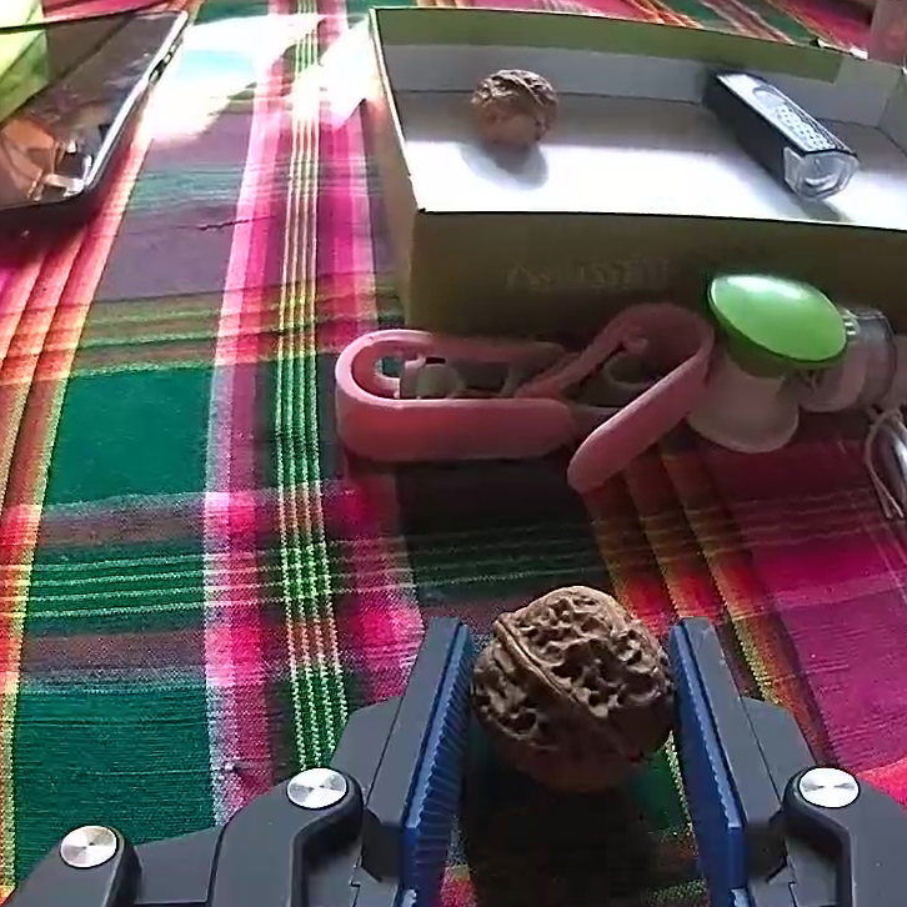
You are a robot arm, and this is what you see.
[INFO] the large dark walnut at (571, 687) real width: 0.03 m
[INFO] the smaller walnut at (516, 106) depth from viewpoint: 0.23 m
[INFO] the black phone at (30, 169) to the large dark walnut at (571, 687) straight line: 0.24 m
